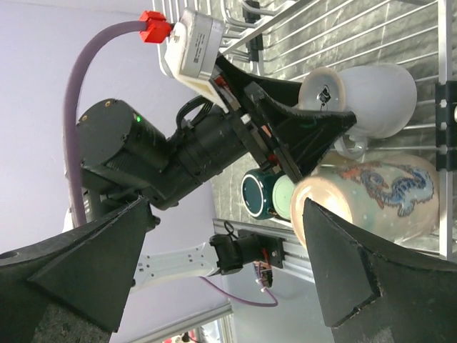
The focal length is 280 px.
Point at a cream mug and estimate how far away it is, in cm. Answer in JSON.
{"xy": [388, 196], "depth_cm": 23.9}
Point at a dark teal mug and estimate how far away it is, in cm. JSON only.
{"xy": [258, 184], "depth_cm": 43.1}
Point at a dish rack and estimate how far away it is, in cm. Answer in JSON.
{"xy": [303, 35], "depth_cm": 48.3}
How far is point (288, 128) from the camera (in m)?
0.241
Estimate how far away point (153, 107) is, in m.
0.920
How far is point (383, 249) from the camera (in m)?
0.081
